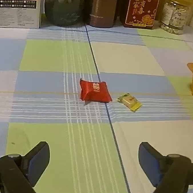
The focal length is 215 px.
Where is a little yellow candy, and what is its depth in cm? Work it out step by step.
Location: (129, 102)
Opposite edges: (121, 95), (139, 108)
Apparent size = sqrt((139 - 121)**2 + (108 - 95)**2) = 22 px
Physical size ~ 4.4 cm
Depth = focal length * physical size / apparent size = 215 * 4.4 / 22 = 43.0 cm
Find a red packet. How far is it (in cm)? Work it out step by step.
Location: (95, 90)
Opposite edges: (95, 102), (96, 81)
Apparent size = sqrt((96 - 95)**2 + (102 - 81)**2) = 21 px
Physical size ~ 3.8 cm
Depth = focal length * physical size / apparent size = 215 * 3.8 / 21 = 38.9 cm
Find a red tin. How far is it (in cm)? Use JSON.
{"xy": [142, 5], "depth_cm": 64.5}
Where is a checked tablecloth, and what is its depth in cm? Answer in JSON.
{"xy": [54, 55], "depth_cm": 51.5}
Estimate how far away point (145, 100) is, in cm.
43.5
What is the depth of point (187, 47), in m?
0.661
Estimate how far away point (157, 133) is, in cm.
36.9
